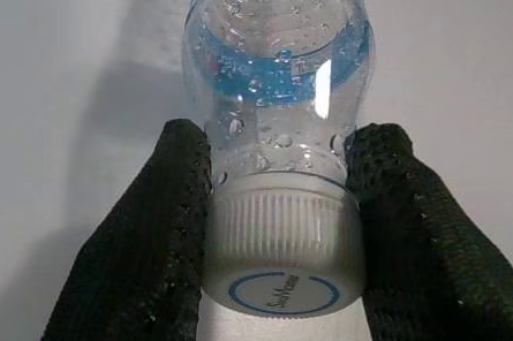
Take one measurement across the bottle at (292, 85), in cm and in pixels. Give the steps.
Real size ~ 4.4 cm
Opposite edges: (187, 85), (364, 85)
Size in the image = 364 - 187 = 177 px
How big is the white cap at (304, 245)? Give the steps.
Real size ~ 2.7 cm
Opposite edges: (207, 241), (362, 248)
Size in the image = sqrt((362 - 207)**2 + (248 - 241)**2) = 155 px
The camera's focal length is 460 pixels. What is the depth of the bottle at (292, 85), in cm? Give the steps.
Depth = focal length * real size / size in the image = 460 * 4.4 / 177 = 11.4 cm
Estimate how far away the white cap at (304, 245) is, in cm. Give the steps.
Depth = focal length * real size / size in the image = 460 * 2.7 / 155 = 8.0 cm
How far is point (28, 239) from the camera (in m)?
0.119
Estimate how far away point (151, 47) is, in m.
0.171
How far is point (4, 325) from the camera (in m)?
0.107
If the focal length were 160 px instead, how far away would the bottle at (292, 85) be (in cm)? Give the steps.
Depth = focal length * real size / size in the image = 160 * 4.4 / 177 = 4.0 cm
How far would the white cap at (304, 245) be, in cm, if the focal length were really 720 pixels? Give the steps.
Depth = focal length * real size / size in the image = 720 * 2.7 / 155 = 12.5 cm
